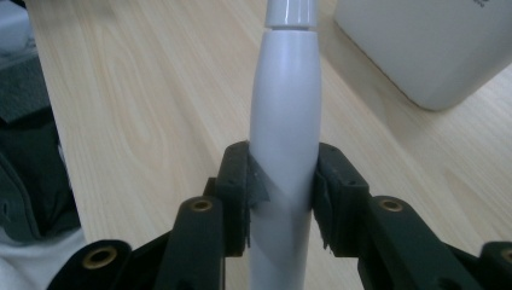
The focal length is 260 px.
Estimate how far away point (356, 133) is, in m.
0.216
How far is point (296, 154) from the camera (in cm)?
8.5
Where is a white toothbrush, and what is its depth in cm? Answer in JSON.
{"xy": [284, 127], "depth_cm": 8.3}
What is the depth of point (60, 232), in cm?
32.7
